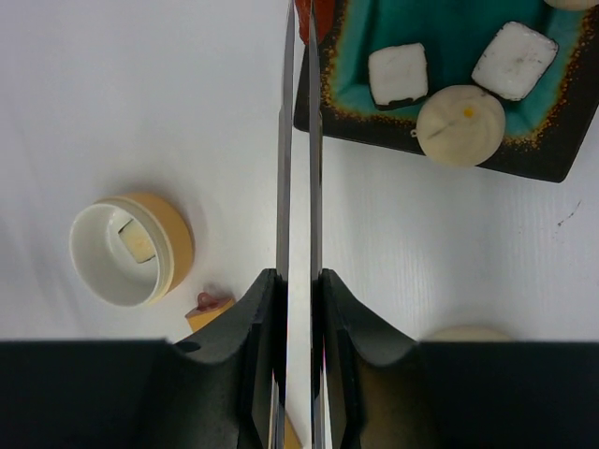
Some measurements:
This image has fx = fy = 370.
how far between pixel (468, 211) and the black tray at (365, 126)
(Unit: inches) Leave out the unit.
4.3
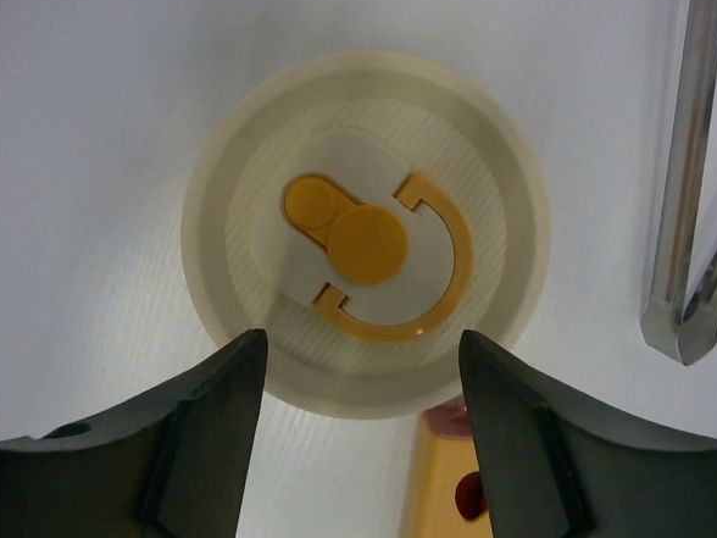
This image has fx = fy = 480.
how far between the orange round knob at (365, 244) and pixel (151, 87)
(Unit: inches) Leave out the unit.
4.8
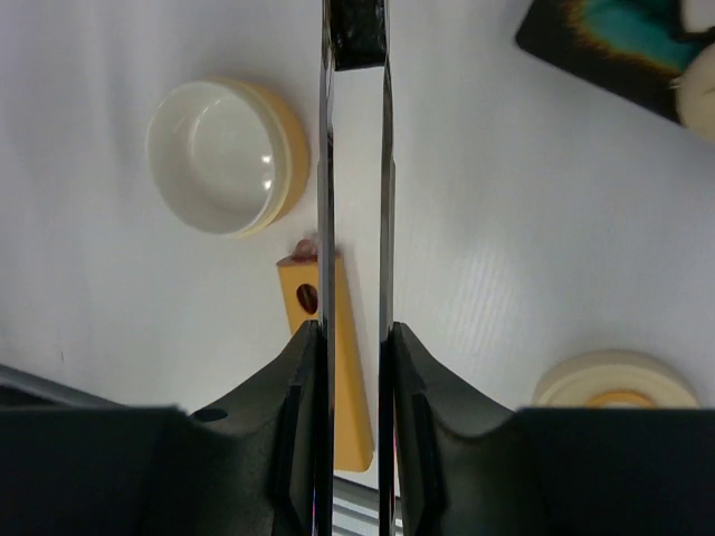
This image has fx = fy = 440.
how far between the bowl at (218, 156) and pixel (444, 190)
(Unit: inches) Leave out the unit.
7.5
